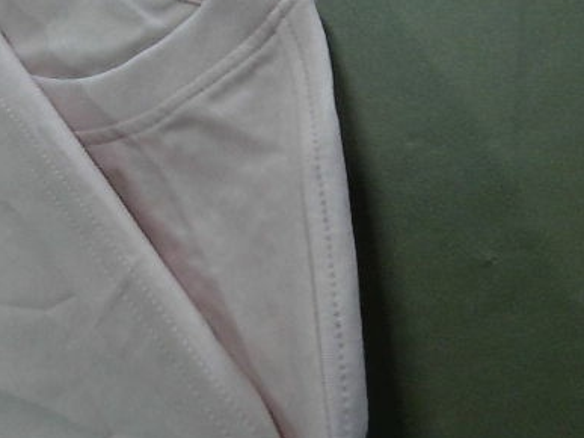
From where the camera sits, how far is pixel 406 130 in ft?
0.60

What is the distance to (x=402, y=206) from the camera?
183 mm

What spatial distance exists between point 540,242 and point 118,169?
4.62 inches

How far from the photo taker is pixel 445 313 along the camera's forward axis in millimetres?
180

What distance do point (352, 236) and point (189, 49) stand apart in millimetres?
72

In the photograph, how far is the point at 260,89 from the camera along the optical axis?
0.19 meters

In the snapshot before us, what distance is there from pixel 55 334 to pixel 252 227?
0.228 ft

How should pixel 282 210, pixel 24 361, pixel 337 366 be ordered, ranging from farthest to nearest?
pixel 24 361
pixel 282 210
pixel 337 366

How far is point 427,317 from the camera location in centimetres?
18.1

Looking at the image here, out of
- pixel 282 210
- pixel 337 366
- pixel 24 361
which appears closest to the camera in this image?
pixel 337 366

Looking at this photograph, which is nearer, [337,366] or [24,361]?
[337,366]

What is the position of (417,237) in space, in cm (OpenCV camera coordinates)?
(3.2, 0.5, 18.2)

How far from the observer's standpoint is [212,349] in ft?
0.62

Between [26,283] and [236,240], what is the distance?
0.07 meters

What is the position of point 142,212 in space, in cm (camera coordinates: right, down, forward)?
(-4.3, -0.2, 20.2)

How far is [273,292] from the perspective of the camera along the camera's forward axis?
191mm

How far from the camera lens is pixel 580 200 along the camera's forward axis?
172 mm

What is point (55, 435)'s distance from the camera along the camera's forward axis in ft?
0.68

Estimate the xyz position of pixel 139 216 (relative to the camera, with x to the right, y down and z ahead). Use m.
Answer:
(-0.044, -0.001, 0.202)

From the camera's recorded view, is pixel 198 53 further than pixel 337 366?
Yes

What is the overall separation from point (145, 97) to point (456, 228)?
95mm

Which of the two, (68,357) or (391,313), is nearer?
(391,313)

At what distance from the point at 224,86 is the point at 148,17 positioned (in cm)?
3.3
